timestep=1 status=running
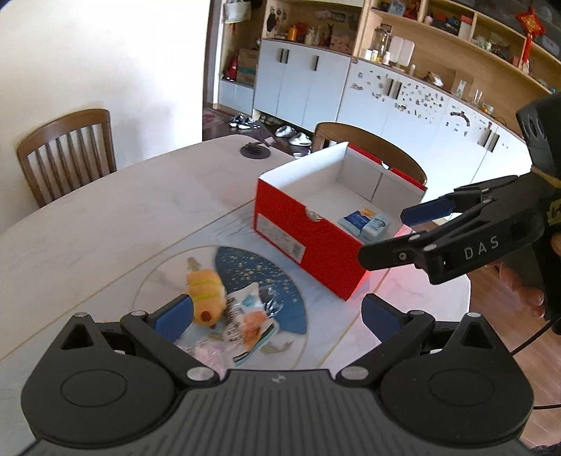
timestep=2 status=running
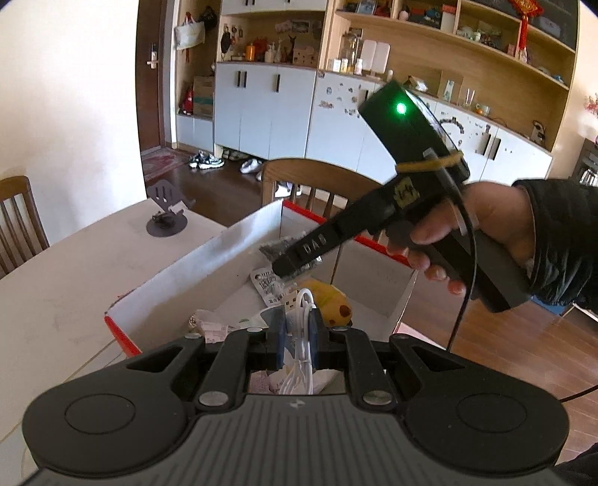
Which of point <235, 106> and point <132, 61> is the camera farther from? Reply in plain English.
Of point <235, 106> and point <132, 61>, the more distant from the viewpoint is point <235, 106>.

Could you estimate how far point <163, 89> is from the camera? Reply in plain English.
The depth of point <163, 89> is 233.3 cm.

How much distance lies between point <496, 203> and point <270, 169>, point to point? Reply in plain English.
A string stretched from point <496, 203> to point <270, 169> would measure 65.7 cm.

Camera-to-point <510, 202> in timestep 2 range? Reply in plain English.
Along the camera's viewing axis, point <510, 202> in timestep 2 is 14.1 cm out.

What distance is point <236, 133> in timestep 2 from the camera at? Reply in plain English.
Judging by eye, point <236, 133> in timestep 2 is 224.8 cm from the camera.

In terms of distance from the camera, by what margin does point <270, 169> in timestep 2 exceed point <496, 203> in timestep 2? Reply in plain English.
Taking point <496, 203> in timestep 2 as the reference, point <270, 169> in timestep 2 is farther away by 59.8 cm.

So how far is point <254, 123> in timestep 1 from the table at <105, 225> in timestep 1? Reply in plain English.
The segment joining point <254, 123> in timestep 1 and the table at <105, 225> in timestep 1 has a length of 247.2 cm.

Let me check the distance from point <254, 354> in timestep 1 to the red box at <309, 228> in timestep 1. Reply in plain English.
Between point <254, 354> in timestep 1 and the red box at <309, 228> in timestep 1, the distance is 18.3 cm.

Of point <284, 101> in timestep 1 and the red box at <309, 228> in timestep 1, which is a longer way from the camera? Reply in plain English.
Between the red box at <309, 228> in timestep 1 and point <284, 101> in timestep 1, the one that lies farther from the camera is point <284, 101> in timestep 1.

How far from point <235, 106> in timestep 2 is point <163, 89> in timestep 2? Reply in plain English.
The direct distance between point <163, 89> in timestep 2 and point <235, 106> in timestep 2 works out to 102.0 cm.

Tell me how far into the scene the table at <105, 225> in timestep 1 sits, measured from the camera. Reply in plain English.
The camera is separated from the table at <105, 225> in timestep 1 by 40.9 cm.

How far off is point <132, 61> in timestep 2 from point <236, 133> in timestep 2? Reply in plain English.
The vector from point <236, 133> in timestep 2 to point <132, 61> in timestep 2 has a length of 146.3 cm.

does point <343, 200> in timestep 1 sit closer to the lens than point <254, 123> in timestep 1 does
Yes

